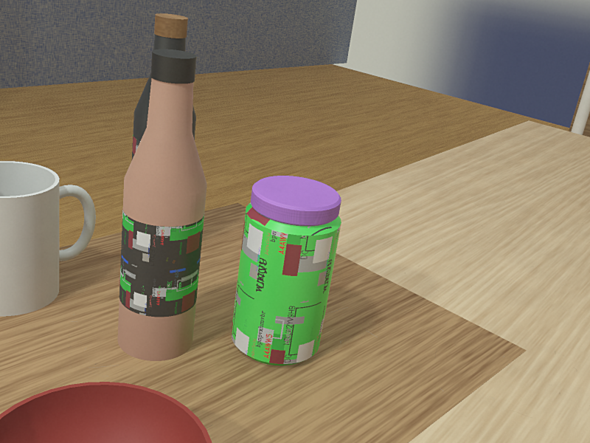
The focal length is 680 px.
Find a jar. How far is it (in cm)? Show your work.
Position in the image: (285, 269)
Opposite edges: (272, 365), (299, 177)
Apparent size = √((299 - 272)² + (365 - 177)²) = 190 px
Real size ≈ 15.0 cm
Distance = focal length · real size / apparent size = 680 · 15.0 / 190 = 53.7 cm
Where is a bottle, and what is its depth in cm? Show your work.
Position in the image: (163, 219)
Opposite edges: (156, 360), (172, 49)
Apparent size = √((172 - 156)² + (360 - 49)²) = 311 px
Real size ≈ 23.4 cm
Distance = focal length · real size / apparent size = 680 · 23.4 / 311 = 51.2 cm
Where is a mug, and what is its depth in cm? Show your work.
Position in the image: (34, 235)
Opposite edges: (47, 168), (47, 304)
Apparent size = 304 - 168 = 136 px
Real size ≈ 11.5 cm
Distance = focal length · real size / apparent size = 680 · 11.5 / 136 = 57.5 cm
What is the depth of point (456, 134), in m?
4.01
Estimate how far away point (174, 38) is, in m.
0.62
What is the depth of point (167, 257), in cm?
49.1
